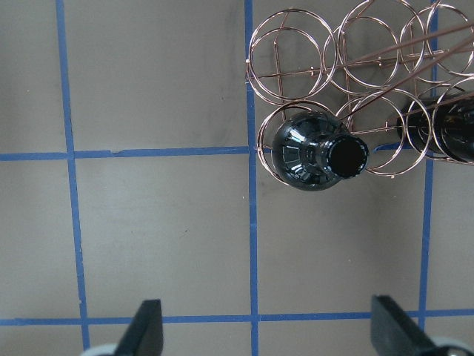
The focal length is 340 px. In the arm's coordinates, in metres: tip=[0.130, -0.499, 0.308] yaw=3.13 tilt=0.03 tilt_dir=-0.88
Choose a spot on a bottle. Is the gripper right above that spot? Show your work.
Bottle: at (316, 153)
Going straight down, the gripper lands at: (252, 204)
Error right in the image ≈ 0.040 m
Error up in the image ≈ 0.069 m
Image right, in the arm's axes = (cos(yaw), sin(yaw)) = (cos(3.13), sin(3.13)) = (-1.000, 0.012)
Image up, in the arm's axes = (-sin(yaw), cos(yaw)) = (-0.012, -1.000)
Move = error right * image right + error up * image up = 0.040 * (-1.000, 0.012) + 0.069 * (-0.012, -1.000) = (-0.041, -0.069) m
New position = tip + move = (0.130, -0.499) + (-0.041, -0.069) = (0.089, -0.568) m
Distance to move = sqrt((-0.041)^2 + (-0.069)^2) = 0.080 m
Lined up (within 0.02 m)? 0.080 >= 0.02, so no
